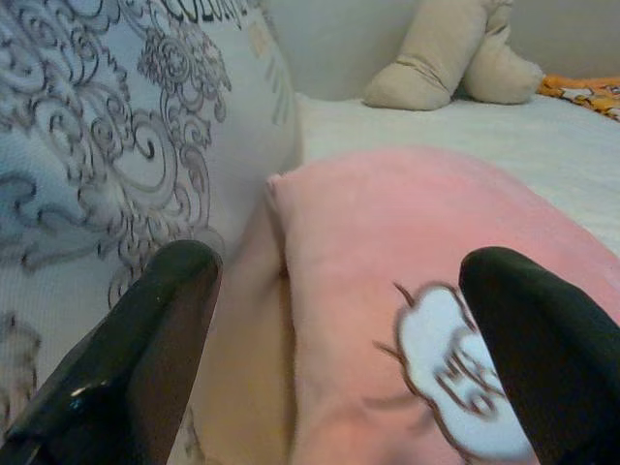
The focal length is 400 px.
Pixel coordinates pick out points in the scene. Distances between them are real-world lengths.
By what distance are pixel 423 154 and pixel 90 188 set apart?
0.271 m

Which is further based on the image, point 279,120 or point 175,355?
point 279,120

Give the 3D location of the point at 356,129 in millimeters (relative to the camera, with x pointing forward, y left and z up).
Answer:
(859, -95, 223)

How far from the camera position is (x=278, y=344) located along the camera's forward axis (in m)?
0.300

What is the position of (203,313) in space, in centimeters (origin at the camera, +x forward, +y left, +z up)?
(9.2, 2.5, -1.9)

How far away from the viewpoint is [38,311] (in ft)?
0.427

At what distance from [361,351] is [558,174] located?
629 millimetres

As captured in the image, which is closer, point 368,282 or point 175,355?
point 175,355

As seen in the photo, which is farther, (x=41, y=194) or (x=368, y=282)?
(x=368, y=282)

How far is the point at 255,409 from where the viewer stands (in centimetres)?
24.7

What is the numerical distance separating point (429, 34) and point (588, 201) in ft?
2.031

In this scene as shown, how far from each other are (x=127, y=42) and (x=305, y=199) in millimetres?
175

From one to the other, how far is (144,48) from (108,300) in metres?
0.150

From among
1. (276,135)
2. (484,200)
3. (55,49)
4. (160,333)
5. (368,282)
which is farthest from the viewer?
(276,135)

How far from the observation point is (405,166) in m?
0.326

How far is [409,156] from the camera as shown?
347 millimetres

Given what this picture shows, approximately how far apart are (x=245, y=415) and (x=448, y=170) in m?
0.235

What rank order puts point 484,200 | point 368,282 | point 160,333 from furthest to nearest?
1. point 484,200
2. point 368,282
3. point 160,333

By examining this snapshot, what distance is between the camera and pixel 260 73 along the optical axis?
50.6cm

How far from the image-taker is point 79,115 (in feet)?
0.535

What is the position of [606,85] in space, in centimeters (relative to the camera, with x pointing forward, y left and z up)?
(110.7, -82.8, 41.1)

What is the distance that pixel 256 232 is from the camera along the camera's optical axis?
1.220ft

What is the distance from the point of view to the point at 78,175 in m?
0.155
